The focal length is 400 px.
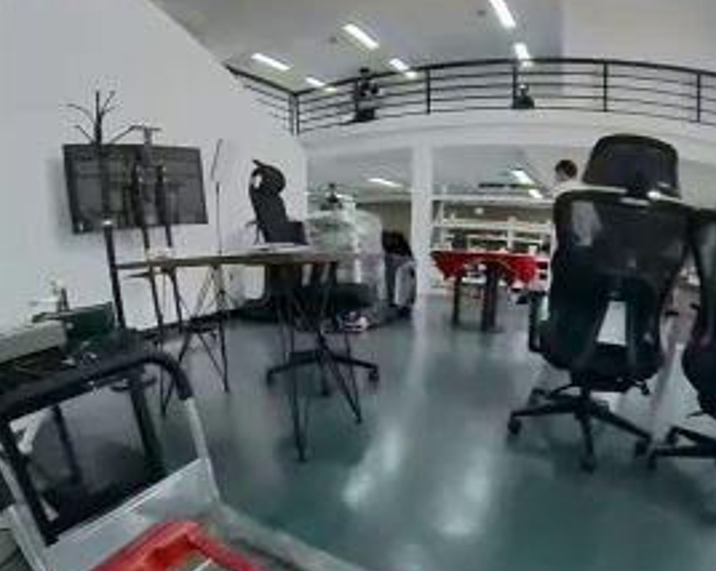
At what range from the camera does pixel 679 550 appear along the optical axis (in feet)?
2.793

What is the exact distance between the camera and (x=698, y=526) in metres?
0.954

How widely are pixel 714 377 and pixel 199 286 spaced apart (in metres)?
3.858

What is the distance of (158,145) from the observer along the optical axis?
347.9 cm

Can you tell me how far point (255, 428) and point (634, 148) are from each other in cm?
178.8

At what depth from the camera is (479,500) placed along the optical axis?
1140mm

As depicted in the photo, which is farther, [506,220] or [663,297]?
[506,220]

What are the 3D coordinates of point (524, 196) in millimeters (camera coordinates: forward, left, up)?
(6222, -2473, 1444)

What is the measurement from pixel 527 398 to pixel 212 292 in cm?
312.2

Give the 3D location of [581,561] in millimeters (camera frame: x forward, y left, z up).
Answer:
(842, -638, -698)

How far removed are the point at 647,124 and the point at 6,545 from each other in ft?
23.395

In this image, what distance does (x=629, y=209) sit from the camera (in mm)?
1285

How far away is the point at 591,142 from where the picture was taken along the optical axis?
17.561 ft

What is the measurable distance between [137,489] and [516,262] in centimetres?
346.5

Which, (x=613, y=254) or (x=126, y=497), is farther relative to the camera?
(x=613, y=254)

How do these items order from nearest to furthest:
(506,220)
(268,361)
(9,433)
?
(9,433) → (268,361) → (506,220)

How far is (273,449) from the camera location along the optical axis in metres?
1.475

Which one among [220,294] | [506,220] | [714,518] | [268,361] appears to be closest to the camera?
[714,518]

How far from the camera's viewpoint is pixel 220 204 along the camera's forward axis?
13.372ft

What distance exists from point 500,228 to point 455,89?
2.186 m

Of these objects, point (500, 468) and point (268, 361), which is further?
point (268, 361)

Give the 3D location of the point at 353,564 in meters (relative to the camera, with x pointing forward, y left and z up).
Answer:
(0.850, 0.006, -0.695)

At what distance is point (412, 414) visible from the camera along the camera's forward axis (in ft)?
5.969
